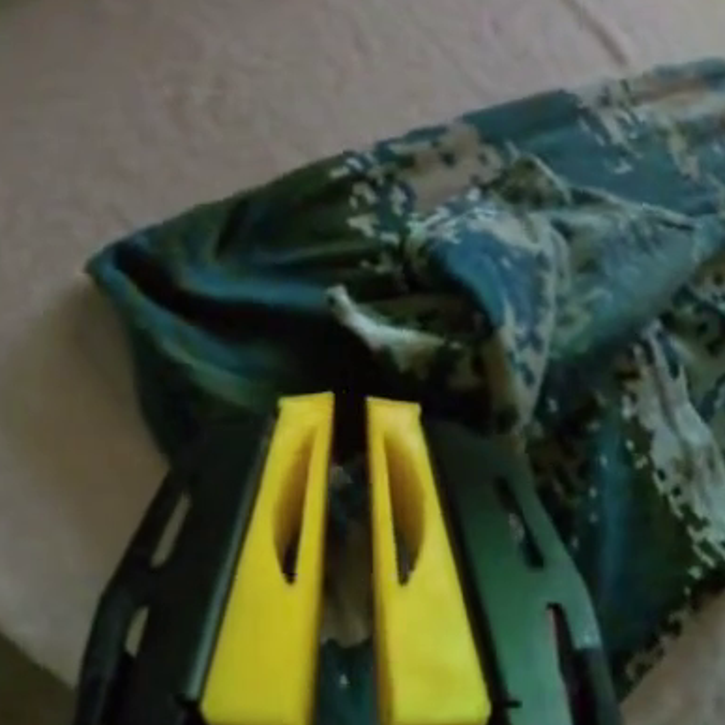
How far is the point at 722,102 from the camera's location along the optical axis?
0.257 meters

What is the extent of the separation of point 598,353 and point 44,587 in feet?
0.651

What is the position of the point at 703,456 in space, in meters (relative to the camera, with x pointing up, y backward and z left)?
(-0.034, -0.180, -0.134)

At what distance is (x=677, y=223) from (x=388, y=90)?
5.52 inches

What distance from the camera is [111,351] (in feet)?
0.540

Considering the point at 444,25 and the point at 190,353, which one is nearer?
the point at 190,353

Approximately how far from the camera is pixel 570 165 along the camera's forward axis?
0.216 meters

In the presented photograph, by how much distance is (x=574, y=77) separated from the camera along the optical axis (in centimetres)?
24.0

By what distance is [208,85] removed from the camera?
0.662 ft

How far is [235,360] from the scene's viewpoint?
16.1 cm

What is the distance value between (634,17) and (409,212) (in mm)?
242

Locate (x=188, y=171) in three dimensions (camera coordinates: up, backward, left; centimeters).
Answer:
(7.4, -18.8, 6.6)

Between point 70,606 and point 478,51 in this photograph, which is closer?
point 70,606

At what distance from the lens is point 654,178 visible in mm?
225

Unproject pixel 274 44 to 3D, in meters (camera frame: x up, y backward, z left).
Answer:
(0.145, -0.214, 0.039)

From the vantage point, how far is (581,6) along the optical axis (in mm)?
264

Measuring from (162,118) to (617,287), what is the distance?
0.189m

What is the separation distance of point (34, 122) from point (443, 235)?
17.6cm

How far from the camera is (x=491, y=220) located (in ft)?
0.604

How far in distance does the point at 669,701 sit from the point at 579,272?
173 mm

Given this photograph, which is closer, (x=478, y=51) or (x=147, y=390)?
(x=147, y=390)
